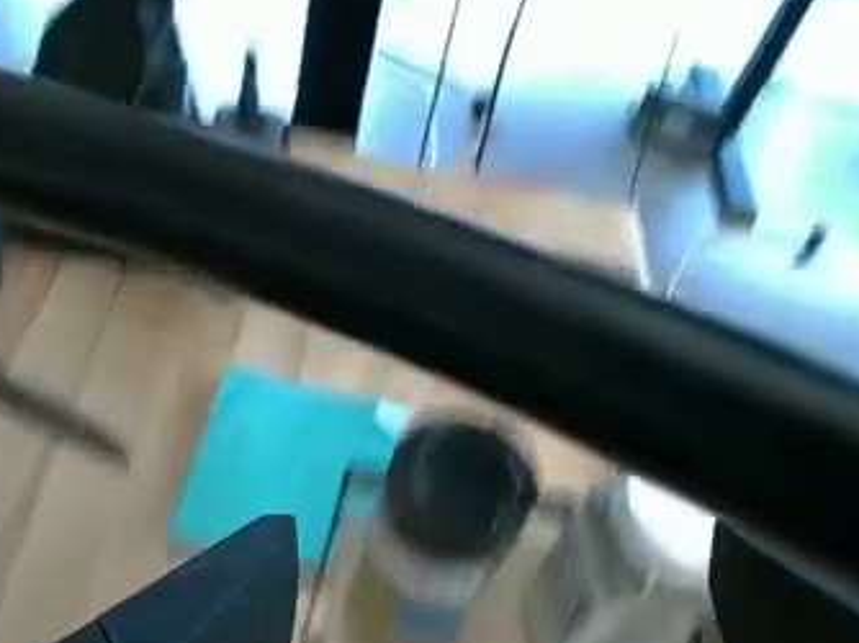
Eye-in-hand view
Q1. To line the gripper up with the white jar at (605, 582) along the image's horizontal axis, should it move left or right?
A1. right

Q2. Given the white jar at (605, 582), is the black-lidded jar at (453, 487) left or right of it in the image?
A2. left

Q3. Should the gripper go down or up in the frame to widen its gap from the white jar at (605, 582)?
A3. up

